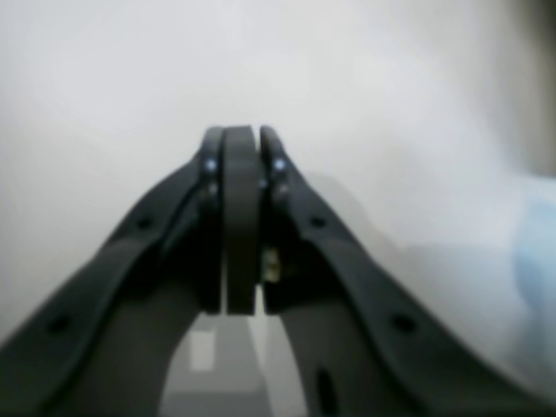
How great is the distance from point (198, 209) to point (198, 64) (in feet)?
0.253

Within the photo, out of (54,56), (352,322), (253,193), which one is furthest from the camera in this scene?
(54,56)

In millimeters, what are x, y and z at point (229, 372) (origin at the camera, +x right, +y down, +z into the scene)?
(-17, 57, 156)

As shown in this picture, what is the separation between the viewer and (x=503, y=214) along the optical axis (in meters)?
0.157

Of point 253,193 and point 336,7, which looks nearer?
point 253,193

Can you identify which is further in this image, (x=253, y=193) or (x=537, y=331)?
(x=537, y=331)

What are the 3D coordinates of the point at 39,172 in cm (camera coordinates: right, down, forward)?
(-8.6, -1.3, 15.0)

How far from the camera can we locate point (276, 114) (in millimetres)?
152

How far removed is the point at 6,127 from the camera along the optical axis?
0.148 metres

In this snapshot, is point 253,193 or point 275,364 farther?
point 275,364

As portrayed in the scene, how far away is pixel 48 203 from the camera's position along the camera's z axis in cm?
15.1

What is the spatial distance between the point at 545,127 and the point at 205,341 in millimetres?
138

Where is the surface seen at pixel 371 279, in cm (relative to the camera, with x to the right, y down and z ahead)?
(1.5, 1.1, 7.3)

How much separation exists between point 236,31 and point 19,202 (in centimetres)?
9.9

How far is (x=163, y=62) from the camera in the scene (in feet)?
0.488

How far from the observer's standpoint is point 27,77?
5.77 inches

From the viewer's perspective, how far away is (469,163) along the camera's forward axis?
0.156 meters

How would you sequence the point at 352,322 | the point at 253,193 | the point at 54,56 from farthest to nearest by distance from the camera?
the point at 54,56 → the point at 253,193 → the point at 352,322

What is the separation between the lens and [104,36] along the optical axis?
14.7 centimetres

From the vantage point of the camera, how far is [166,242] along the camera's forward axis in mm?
82

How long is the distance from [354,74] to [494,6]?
0.054 m

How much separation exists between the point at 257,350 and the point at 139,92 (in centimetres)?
9.9

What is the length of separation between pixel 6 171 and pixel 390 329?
0.145 metres
